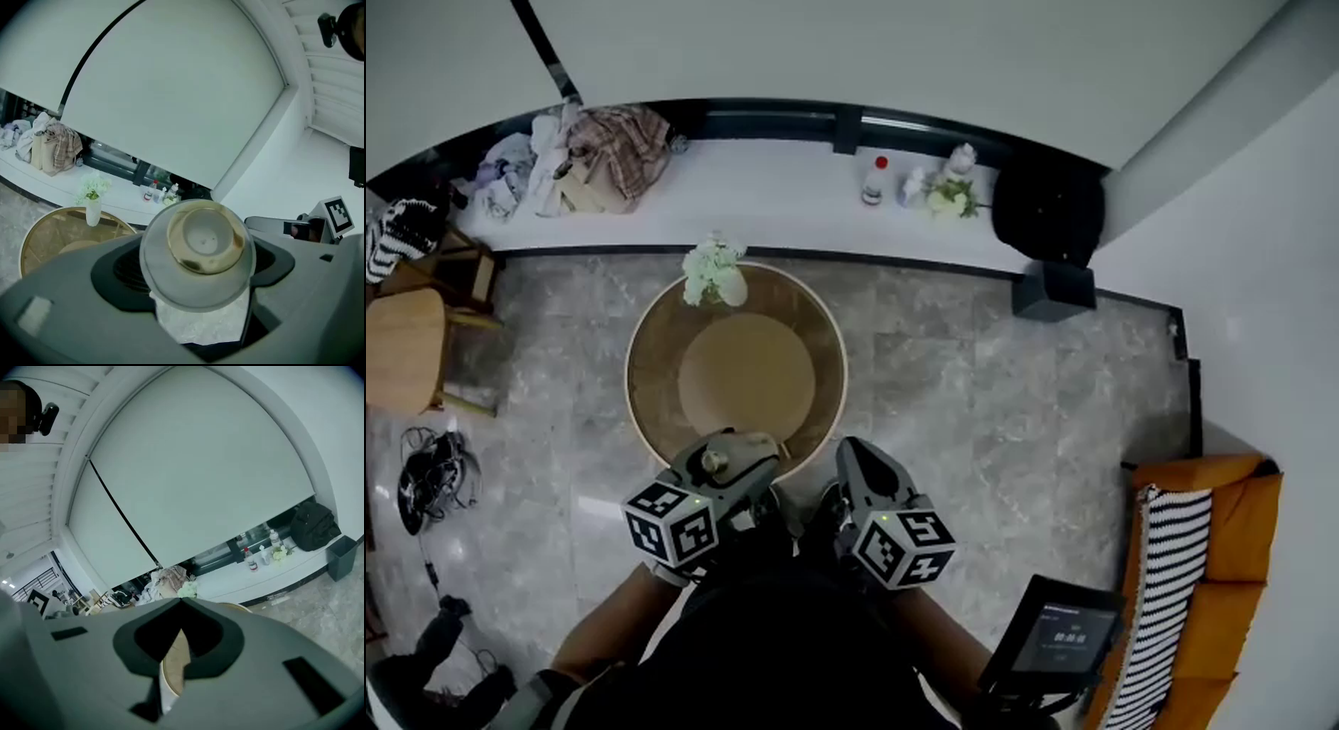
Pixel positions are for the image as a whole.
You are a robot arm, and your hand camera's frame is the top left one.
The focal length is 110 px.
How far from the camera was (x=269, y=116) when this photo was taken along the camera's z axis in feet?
3.238

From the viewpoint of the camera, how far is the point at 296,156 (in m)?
1.354

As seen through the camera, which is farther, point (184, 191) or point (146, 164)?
point (184, 191)

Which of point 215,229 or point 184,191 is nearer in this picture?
point 215,229

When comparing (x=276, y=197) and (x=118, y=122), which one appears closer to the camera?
(x=118, y=122)

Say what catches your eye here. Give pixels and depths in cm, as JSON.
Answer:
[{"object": "small container", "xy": [201, 250], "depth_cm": 7.5}]

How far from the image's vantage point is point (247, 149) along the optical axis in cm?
115.8

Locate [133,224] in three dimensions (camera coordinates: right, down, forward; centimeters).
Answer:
(-49.7, 42.3, 102.3)

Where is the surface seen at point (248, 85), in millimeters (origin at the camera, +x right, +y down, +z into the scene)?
(655, -1019, 738)

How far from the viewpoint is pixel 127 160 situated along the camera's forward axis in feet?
3.789

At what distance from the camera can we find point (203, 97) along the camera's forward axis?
74.3cm

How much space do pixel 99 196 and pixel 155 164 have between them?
24.00 inches

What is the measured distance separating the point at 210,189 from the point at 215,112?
37.41 inches

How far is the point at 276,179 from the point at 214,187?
1415 millimetres

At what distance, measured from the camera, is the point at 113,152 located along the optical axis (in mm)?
1077

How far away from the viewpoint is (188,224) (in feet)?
0.270

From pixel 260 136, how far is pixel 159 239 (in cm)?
151.2

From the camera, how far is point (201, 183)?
4.183 ft
